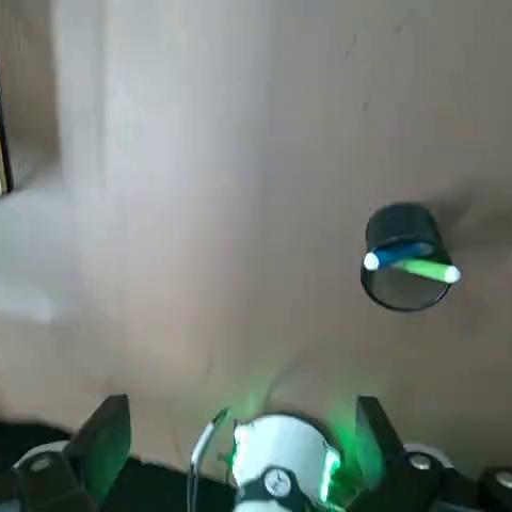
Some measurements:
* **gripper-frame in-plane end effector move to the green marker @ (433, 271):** Right: 0.171 m, up: 0.012 m
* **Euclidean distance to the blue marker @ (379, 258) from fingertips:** 0.281 m
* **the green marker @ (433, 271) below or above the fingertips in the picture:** Above
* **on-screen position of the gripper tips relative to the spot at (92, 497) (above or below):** Above
